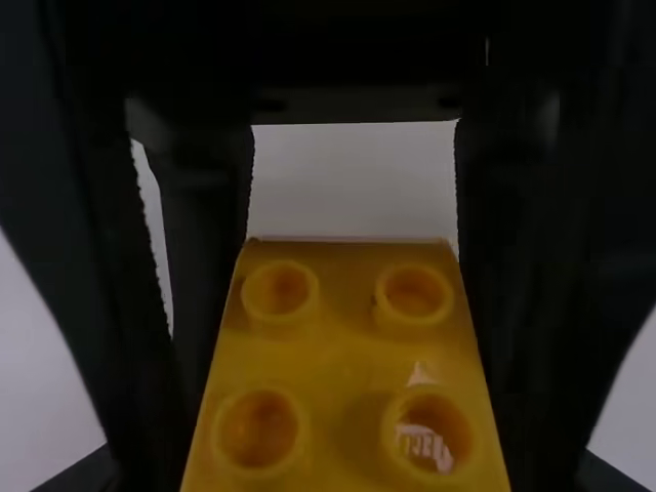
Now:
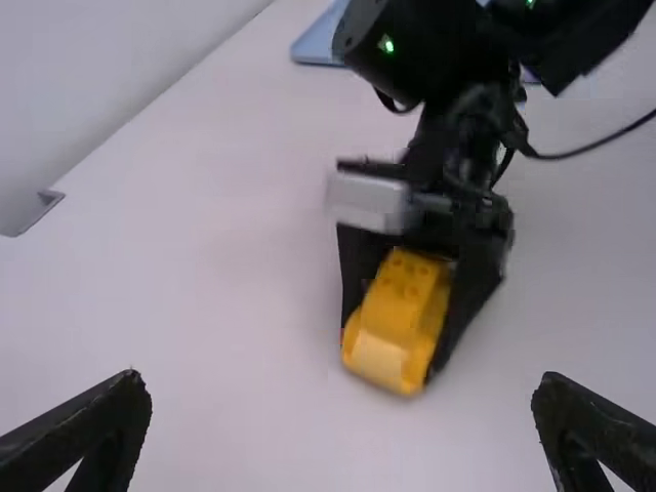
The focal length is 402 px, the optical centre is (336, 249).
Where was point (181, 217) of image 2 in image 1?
out of view
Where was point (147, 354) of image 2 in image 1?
out of view
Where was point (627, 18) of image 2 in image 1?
moved
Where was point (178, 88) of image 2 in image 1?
out of view
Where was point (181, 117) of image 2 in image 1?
out of view
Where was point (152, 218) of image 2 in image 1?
out of view
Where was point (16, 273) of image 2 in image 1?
out of view
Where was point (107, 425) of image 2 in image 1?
on the gripper
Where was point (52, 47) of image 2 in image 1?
out of view
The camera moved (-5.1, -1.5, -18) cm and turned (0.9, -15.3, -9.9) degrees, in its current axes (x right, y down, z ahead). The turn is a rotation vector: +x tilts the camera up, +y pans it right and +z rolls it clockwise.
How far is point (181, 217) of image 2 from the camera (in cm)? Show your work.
In image 1: out of view, so can't triangulate
Depth by eye ≈ 37.8 cm
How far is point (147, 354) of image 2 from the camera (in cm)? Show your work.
In image 1: out of view, so can't triangulate
Depth by eye ≈ 28.5 cm
